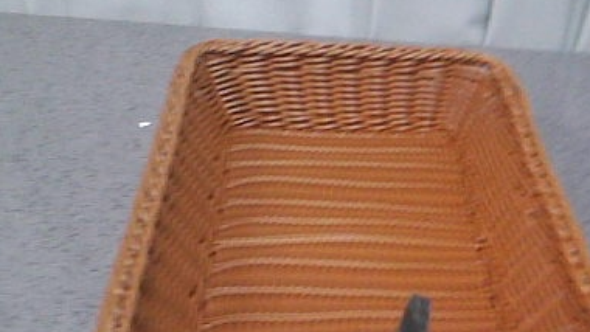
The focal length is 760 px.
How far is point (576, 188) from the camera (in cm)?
58.1
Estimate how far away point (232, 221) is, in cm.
49.4
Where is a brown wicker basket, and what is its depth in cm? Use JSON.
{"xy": [325, 183], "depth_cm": 53.5}
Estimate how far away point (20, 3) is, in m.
0.71
